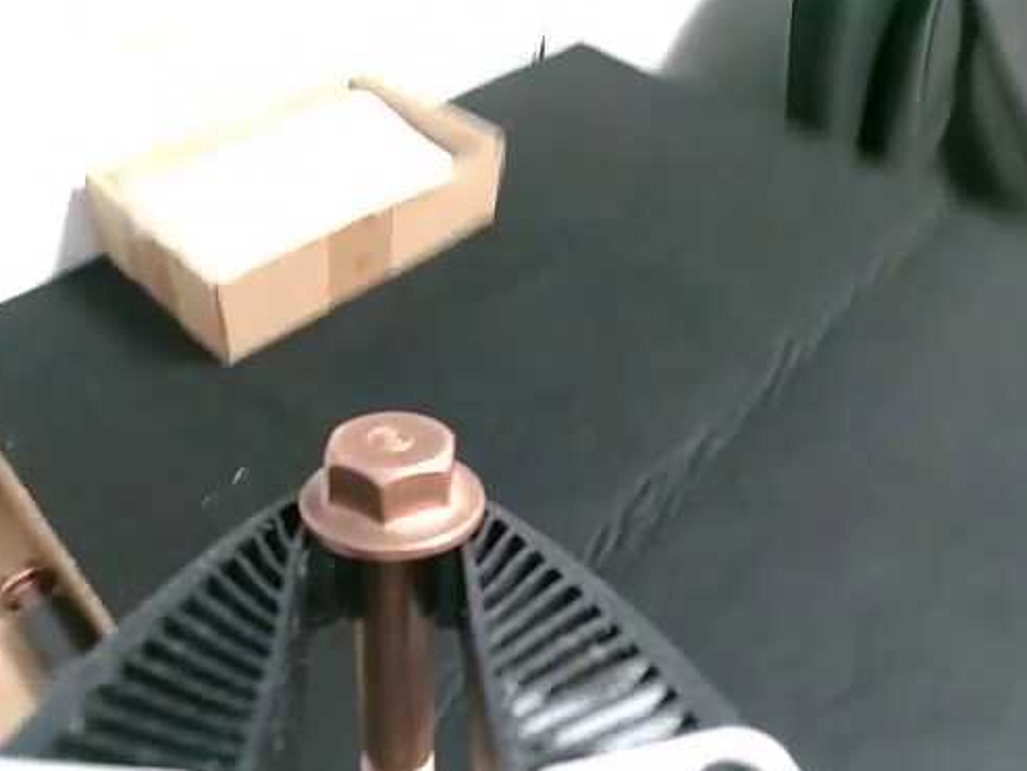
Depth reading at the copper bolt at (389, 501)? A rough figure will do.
11 cm.

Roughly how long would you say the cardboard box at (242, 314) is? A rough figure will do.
20 cm.

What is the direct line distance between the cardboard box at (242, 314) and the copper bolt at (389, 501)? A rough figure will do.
33 cm.

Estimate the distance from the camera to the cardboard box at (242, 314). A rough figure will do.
42 cm.

